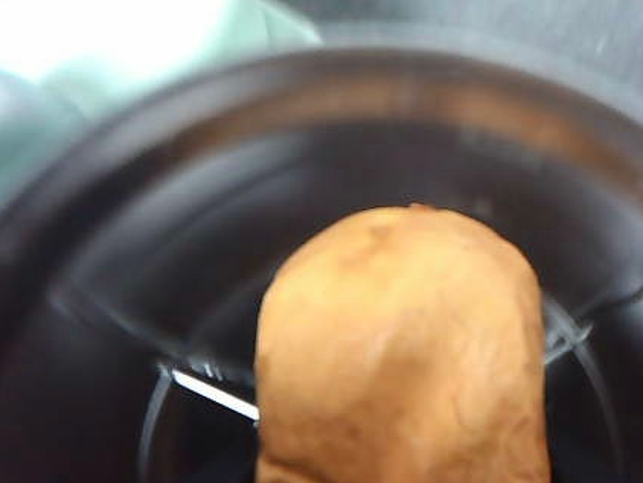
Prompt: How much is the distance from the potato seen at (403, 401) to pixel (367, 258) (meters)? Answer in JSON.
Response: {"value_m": 0.021}

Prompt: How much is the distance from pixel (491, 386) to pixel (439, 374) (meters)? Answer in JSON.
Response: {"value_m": 0.007}

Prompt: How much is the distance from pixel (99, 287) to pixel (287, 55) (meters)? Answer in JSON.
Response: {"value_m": 0.056}

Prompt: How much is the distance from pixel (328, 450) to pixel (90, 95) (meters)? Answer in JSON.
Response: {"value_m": 0.122}

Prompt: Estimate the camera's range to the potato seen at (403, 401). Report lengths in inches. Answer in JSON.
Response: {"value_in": 3.3}

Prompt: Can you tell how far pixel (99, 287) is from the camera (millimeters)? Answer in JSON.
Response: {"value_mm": 136}

